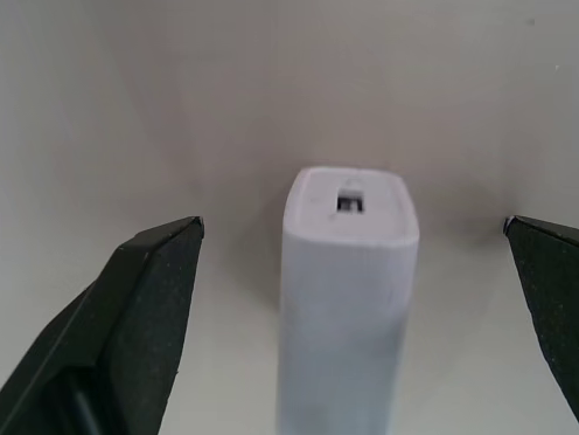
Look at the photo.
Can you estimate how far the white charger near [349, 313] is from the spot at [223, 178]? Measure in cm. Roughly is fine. My estimate is 4 centimeters.
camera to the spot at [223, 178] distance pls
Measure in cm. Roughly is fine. 11 centimeters from the camera.
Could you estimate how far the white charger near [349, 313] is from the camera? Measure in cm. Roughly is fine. Its depth is about 8 centimeters.
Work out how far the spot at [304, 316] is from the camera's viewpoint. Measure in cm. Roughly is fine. Roughly 8 centimeters from the viewpoint.
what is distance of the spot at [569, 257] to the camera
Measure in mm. The spot at [569, 257] sits about 77 millimeters away.
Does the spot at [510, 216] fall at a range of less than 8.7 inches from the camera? yep
